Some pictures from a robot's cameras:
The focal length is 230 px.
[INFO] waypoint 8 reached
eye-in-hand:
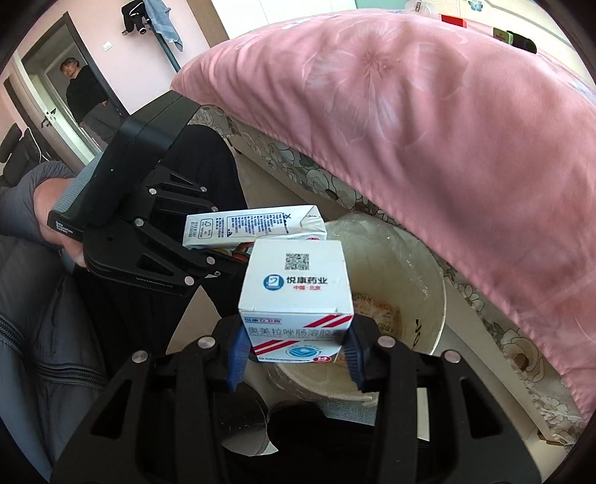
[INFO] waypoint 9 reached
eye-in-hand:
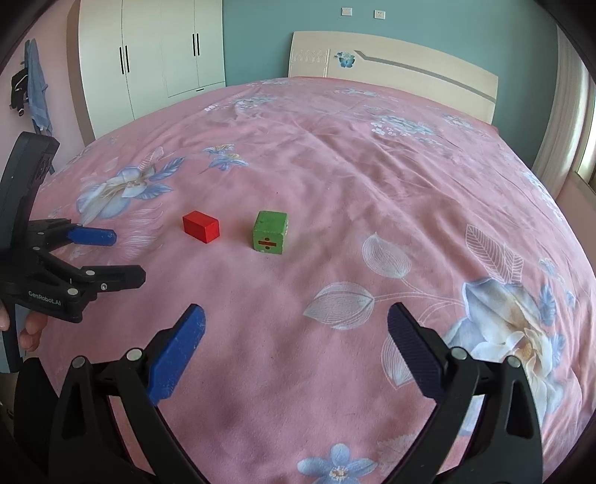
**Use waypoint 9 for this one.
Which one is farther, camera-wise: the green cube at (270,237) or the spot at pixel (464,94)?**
spot at pixel (464,94)

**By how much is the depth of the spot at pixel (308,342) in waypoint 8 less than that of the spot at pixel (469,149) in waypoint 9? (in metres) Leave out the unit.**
0.438

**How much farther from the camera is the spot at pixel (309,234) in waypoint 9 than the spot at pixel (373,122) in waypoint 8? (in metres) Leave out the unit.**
0.083

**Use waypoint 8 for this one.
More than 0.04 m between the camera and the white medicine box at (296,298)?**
Yes

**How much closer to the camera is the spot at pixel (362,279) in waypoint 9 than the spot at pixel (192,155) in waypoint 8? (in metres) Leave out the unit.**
0.091

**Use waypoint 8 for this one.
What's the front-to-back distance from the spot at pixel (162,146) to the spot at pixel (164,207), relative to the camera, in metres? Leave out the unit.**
0.090

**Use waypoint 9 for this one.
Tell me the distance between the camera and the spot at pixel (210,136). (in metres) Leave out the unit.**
0.444

